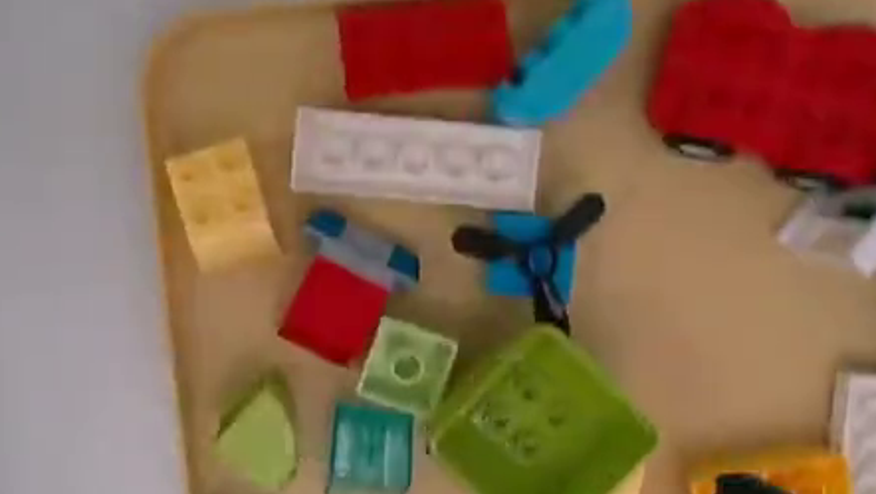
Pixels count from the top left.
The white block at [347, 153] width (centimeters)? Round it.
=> Something like 3 centimeters.
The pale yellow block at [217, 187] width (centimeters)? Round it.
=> Something like 3 centimeters.
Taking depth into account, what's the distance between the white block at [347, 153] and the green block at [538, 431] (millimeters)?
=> That's roughly 132 millimeters.
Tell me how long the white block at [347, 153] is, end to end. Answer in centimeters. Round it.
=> 10 centimeters.
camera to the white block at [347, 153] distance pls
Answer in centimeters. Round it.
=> Depth: 31 centimeters.
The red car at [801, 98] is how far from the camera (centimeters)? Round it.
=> Depth: 29 centimeters.
